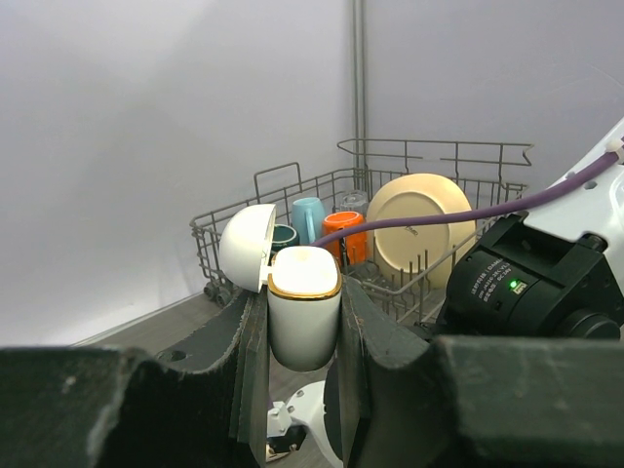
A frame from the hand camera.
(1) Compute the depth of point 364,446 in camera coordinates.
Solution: About 74 mm.
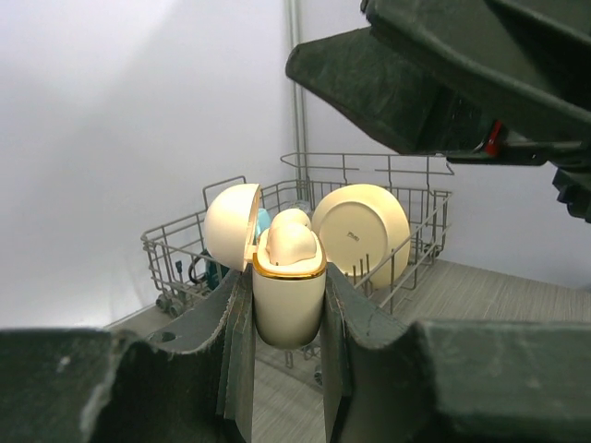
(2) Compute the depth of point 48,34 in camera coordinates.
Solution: About 555 mm.
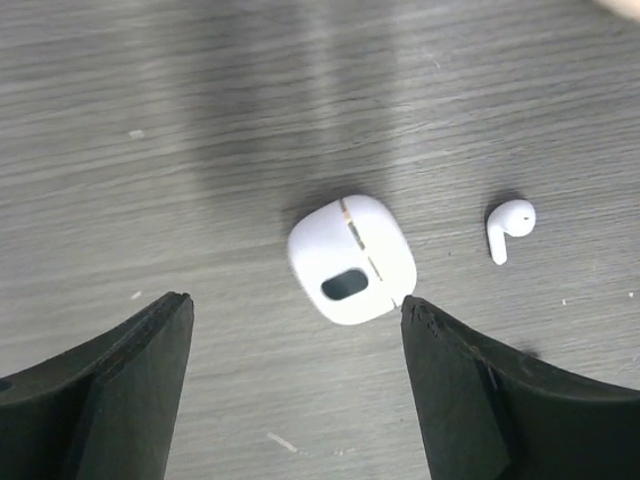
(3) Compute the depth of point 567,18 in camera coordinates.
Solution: About 157 mm.
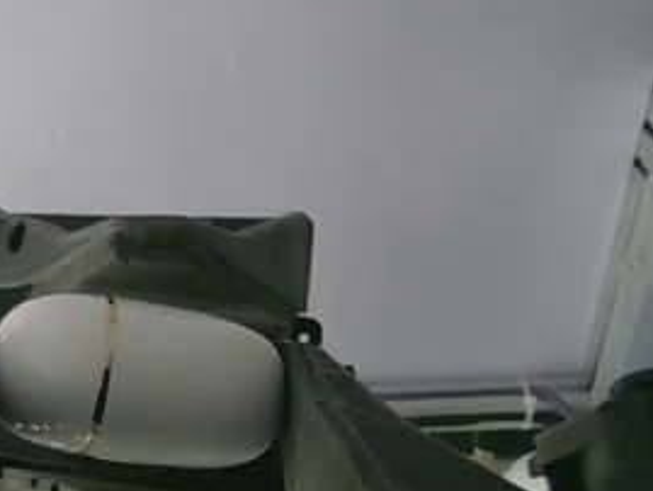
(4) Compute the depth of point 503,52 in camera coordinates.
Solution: About 647 mm.
